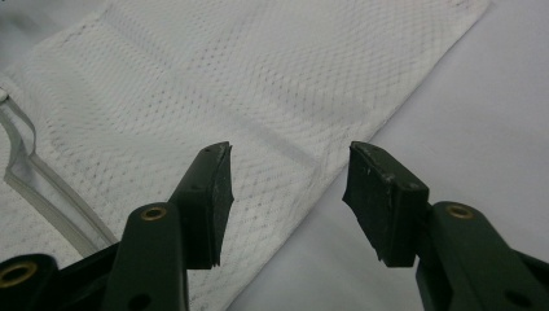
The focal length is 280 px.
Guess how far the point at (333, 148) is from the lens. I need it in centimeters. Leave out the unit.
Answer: 16.4
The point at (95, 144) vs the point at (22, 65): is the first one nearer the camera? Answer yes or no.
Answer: Yes.
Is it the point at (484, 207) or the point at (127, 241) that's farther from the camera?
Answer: point at (484, 207)
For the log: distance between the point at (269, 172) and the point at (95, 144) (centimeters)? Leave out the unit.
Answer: 12.0
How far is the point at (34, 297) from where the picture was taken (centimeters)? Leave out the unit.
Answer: 4.8
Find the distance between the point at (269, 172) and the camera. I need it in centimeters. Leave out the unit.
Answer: 16.3
